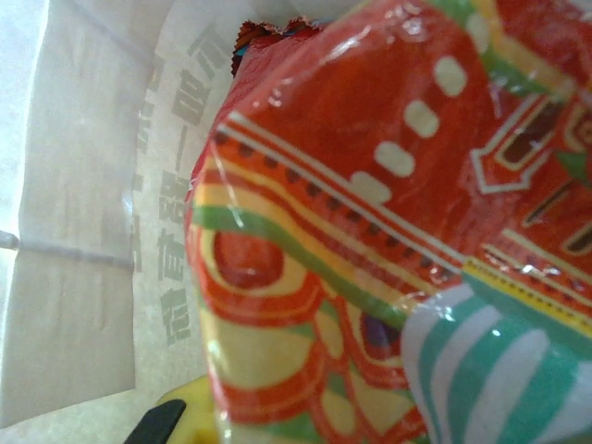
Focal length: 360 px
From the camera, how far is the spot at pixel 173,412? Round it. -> Depth: 6 centimeters.
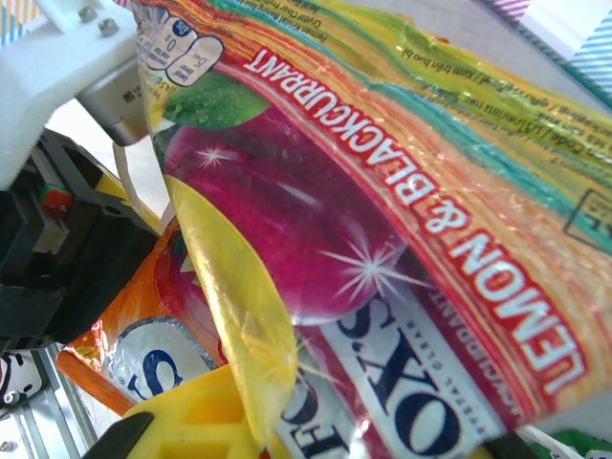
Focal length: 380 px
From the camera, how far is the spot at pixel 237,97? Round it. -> Depth: 8 centimeters.
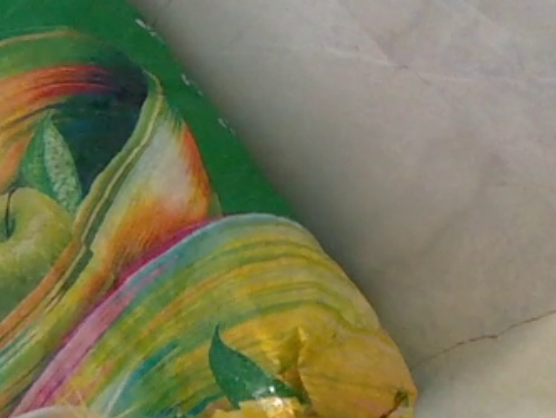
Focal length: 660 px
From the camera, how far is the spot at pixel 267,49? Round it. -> Depth: 10 centimeters.
